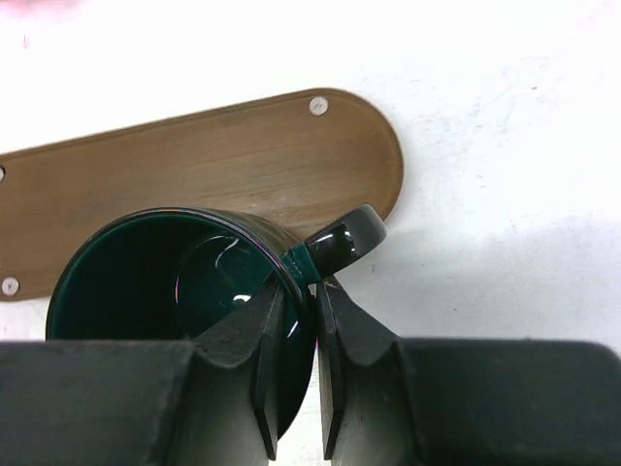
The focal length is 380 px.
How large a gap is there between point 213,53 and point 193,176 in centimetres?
9.8

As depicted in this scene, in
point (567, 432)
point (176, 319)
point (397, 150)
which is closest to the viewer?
point (567, 432)

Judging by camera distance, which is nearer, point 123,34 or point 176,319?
point 176,319

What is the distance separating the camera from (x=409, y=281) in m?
0.25

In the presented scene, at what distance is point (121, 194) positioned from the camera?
9.69 inches

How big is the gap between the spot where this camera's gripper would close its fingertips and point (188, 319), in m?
0.07

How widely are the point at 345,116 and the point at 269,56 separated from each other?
0.267 ft

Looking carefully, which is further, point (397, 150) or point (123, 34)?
point (123, 34)

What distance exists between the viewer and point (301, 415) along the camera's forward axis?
0.827 ft

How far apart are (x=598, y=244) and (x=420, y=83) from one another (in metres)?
0.15

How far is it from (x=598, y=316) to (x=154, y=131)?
0.998ft

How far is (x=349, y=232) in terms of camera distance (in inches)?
5.02

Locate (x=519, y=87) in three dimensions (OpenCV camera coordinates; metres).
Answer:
(0.139, -0.094, 0.248)

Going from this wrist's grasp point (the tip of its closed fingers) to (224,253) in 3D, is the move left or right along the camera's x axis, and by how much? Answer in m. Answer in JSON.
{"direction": "left", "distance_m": 0.038}

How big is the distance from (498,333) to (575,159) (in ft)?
0.40

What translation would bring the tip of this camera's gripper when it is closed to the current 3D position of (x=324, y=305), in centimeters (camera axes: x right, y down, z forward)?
(0.7, 0.1, -4.5)

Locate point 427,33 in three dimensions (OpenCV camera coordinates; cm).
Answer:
(8.1, -13.4, 25.7)

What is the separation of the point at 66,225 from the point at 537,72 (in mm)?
325

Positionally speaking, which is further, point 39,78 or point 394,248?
point 39,78

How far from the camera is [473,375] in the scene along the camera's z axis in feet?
0.10

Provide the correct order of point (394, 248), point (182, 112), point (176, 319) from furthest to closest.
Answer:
point (182, 112) > point (394, 248) > point (176, 319)

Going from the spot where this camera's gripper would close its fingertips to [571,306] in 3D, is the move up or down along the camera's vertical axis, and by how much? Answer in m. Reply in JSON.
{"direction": "down", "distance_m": 0.028}

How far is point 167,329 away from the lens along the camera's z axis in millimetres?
180

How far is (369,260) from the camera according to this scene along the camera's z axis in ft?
0.83

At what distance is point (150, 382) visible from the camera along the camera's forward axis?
3.1 centimetres

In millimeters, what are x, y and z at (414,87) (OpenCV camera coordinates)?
(71, -97, 256)

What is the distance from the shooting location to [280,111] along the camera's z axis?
23.7cm
